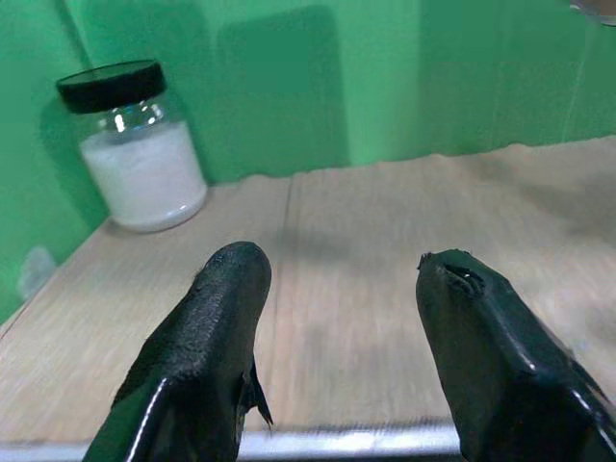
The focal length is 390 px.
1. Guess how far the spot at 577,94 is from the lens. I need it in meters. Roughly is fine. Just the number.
0.43
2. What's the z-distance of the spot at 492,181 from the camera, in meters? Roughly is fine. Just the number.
0.41
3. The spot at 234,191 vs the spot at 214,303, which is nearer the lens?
spot at 214,303
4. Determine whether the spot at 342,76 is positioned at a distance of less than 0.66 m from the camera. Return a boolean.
true
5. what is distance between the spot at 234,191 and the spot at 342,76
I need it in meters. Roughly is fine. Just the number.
0.18
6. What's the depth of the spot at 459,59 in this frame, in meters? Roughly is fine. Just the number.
0.41
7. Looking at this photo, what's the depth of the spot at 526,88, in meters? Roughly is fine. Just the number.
0.42
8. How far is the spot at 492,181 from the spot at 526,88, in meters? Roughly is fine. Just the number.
0.11
